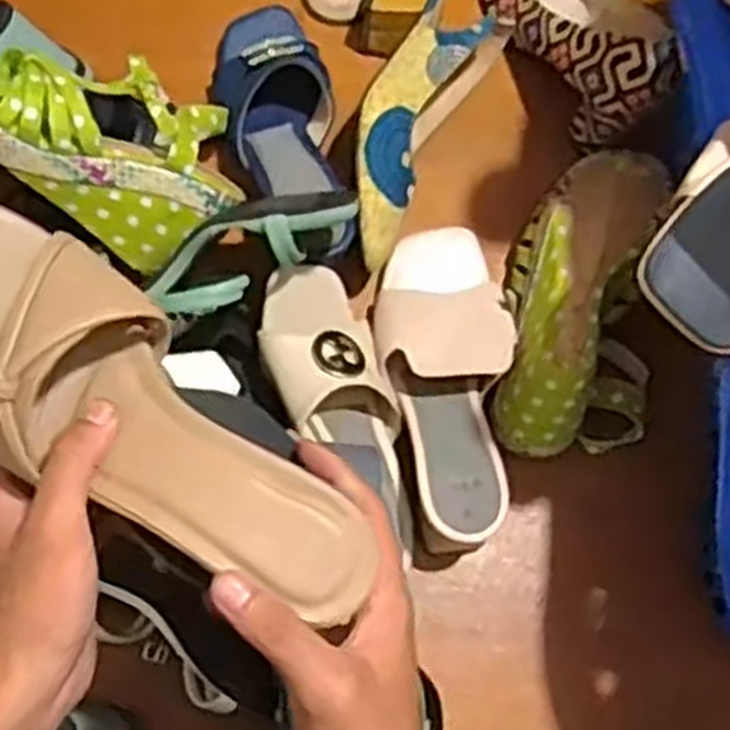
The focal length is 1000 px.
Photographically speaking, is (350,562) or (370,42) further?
(370,42)

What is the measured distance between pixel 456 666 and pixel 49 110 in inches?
18.21

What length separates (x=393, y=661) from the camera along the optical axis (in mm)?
405

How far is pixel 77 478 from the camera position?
393 millimetres

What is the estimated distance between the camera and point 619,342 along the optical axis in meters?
0.752

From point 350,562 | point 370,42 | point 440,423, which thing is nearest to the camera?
point 350,562

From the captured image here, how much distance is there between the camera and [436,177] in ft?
2.603

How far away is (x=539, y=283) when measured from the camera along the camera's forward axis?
714 mm

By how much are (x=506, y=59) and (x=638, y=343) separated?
24.4cm

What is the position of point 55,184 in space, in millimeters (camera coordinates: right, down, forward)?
(-209, -122, 664)

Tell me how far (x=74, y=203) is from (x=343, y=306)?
200mm

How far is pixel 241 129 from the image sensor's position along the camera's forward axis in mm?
736

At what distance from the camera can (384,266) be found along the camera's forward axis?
74.6 centimetres

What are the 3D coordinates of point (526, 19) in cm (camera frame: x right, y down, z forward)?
(11.9, -25.9, 79.0)

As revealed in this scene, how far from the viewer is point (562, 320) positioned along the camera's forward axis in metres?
0.673

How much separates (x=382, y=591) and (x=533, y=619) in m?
0.311

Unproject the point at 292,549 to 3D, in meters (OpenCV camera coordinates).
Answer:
(-0.030, 0.075, 0.398)

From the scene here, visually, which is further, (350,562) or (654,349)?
(654,349)

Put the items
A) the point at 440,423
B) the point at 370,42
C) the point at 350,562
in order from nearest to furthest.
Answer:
the point at 350,562, the point at 440,423, the point at 370,42

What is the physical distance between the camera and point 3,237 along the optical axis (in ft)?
1.372

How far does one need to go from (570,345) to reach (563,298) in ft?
0.125

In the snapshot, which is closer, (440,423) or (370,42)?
(440,423)
